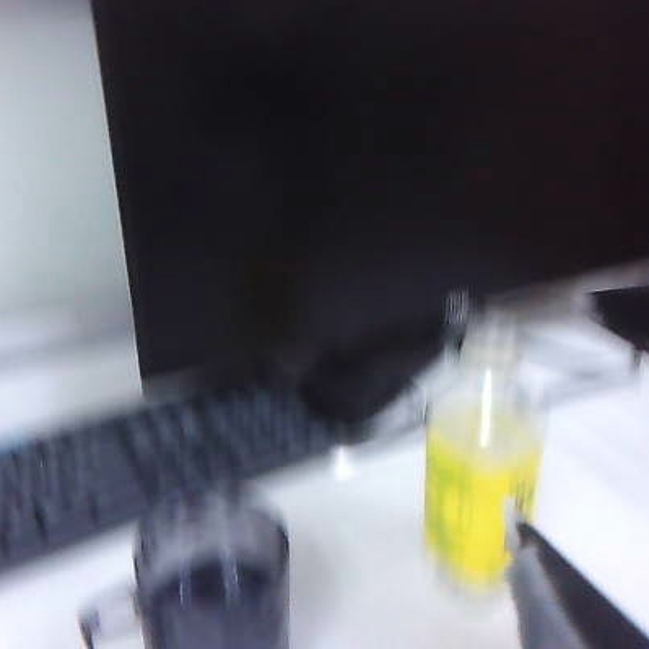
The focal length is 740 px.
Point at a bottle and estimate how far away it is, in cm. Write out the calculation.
Pixel: (483, 422)
Endpoints: (426, 450), (540, 454)
Span in the image = sqrt((540 - 426)^2 + (454 - 450)^2) = 114 px
Physical span: about 6.4 cm
Depth = focal length * physical span / span in the image = 740 * 6.4 / 114 = 41.5 cm
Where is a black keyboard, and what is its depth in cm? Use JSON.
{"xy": [7, 506], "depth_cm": 51.0}
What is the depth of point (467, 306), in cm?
63.5
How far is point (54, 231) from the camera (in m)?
0.581
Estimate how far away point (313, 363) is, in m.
0.670
